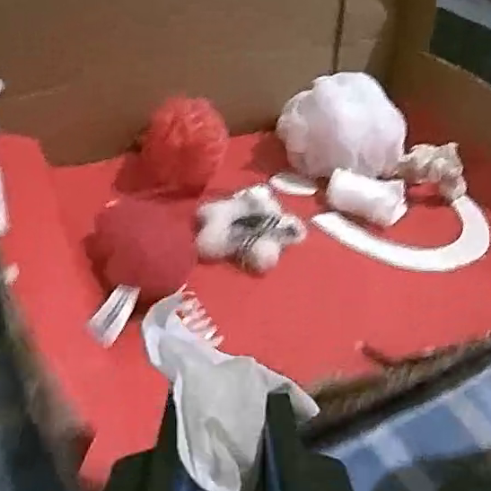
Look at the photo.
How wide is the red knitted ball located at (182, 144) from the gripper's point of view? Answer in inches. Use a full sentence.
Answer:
The estimated width of the red knitted ball located at (182, 144) is 2.0 in.
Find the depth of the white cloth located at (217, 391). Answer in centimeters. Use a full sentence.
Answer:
From the viewpoint of this photo, the white cloth located at (217, 391) is 11.2 cm away.
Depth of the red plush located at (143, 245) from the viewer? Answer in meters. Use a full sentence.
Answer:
Measured from the camera, the red plush located at (143, 245) is 0.263 m away.
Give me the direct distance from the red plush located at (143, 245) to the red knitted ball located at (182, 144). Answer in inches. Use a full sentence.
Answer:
A string stretched from the red plush located at (143, 245) to the red knitted ball located at (182, 144) would measure 3.3 in.
